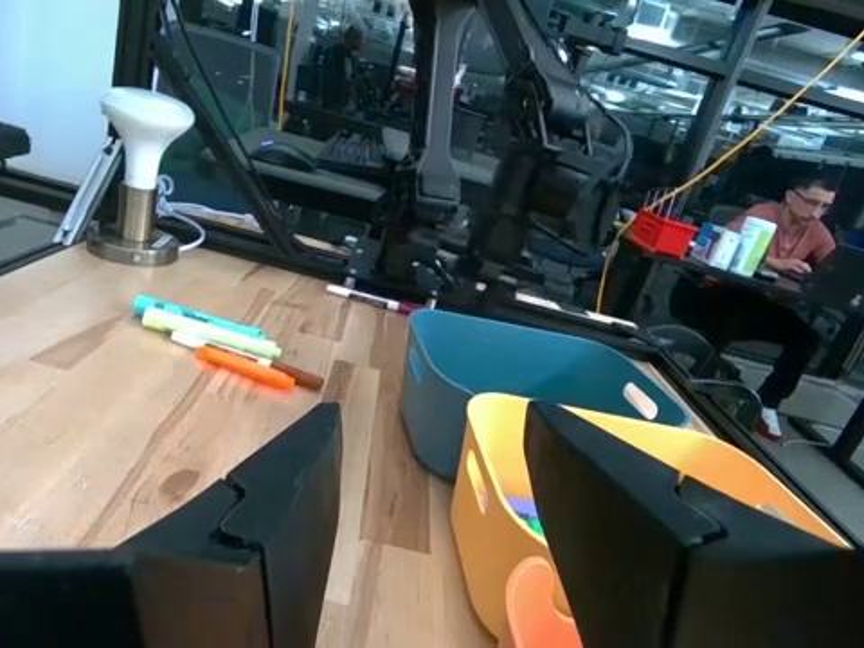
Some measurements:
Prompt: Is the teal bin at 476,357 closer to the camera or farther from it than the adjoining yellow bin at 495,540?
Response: farther

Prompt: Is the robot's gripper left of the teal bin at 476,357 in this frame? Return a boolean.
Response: true

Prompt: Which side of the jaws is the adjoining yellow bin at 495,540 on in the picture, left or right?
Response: right

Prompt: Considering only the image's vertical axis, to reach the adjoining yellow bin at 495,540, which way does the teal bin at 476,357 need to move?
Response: down

